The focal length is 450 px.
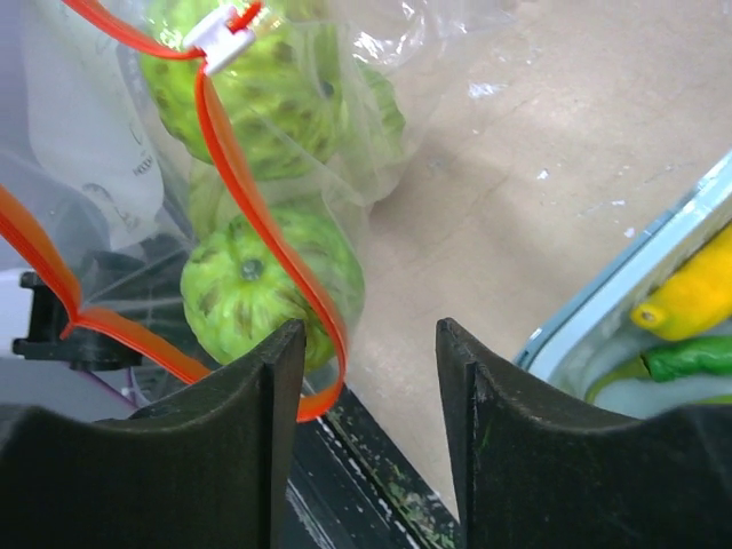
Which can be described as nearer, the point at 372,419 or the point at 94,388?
the point at 372,419

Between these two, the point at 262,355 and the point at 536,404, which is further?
the point at 262,355

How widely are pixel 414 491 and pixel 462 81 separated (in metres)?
0.325

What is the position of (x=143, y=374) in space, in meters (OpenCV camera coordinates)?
(-0.239, 0.098, 0.464)

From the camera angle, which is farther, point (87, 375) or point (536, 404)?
point (87, 375)

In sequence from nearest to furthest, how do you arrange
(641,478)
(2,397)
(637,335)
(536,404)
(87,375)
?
(641,478) → (536,404) → (637,335) → (87,375) → (2,397)

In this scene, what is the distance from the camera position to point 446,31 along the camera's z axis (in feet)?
1.215

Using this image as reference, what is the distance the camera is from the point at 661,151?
0.972 ft

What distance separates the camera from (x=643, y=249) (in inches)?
5.82

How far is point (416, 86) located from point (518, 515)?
0.365 m

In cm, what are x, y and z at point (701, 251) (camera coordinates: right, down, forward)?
(18.8, -1.7, 25.3)

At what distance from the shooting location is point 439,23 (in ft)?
1.225

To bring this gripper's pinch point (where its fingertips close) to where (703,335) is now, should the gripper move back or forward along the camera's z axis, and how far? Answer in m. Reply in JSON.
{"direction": "forward", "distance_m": 0.111}

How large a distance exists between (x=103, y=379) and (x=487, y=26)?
0.521 metres

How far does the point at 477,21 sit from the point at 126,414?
50.7cm

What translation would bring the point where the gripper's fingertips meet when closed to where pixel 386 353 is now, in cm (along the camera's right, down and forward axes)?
(1.1, 4.4, 21.5)

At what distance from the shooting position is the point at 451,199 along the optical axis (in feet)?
1.161

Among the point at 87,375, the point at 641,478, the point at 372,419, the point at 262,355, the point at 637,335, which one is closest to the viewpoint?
the point at 641,478

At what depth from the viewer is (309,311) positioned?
0.525 ft

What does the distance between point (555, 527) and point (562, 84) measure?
1.118 ft

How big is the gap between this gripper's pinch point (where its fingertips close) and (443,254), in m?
0.213

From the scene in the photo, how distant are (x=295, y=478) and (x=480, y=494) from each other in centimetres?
33.0

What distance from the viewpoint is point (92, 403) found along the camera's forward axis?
49.9cm

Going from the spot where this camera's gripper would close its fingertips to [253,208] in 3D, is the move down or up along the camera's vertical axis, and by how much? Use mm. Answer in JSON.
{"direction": "up", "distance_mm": 37}

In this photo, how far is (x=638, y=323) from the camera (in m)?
0.228

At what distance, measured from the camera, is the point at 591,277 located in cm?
30.5

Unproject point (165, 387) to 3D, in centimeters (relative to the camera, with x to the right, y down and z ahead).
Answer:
(-21.0, 10.7, 45.0)
